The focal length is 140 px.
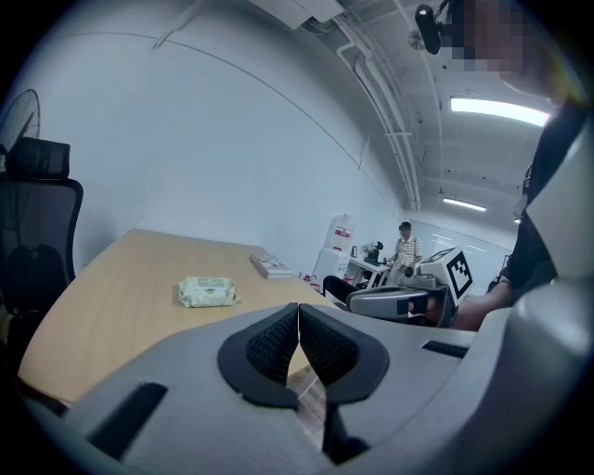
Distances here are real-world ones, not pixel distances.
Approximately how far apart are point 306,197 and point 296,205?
0.517ft

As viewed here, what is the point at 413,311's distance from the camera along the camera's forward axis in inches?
5.28

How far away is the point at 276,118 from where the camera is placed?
1018mm

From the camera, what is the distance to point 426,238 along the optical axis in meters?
3.59

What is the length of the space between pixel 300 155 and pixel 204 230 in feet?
3.60

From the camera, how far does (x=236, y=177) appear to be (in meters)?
0.98

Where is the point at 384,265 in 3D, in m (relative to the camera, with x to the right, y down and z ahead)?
(1.701, 0.602, 2.431)

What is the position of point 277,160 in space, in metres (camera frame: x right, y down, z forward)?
(-0.170, -0.667, 1.152)

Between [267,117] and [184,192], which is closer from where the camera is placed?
[184,192]

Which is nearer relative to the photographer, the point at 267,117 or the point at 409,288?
the point at 409,288

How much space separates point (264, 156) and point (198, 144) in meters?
0.53

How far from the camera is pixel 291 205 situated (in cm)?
136.9

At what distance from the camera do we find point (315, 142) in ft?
4.38

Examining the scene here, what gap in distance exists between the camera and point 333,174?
5.333ft

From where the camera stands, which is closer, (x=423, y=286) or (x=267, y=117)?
(x=423, y=286)

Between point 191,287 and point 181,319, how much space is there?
10.0 cm

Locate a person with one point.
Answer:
(406, 248)

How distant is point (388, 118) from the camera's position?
136.4 centimetres
